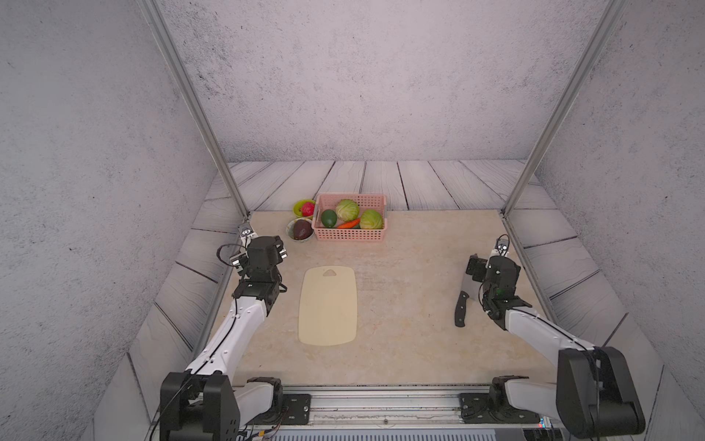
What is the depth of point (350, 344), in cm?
86.9
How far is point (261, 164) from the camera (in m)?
1.087
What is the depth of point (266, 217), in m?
1.247
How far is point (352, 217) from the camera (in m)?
1.151
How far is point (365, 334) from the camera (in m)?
0.883
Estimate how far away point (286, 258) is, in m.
0.799
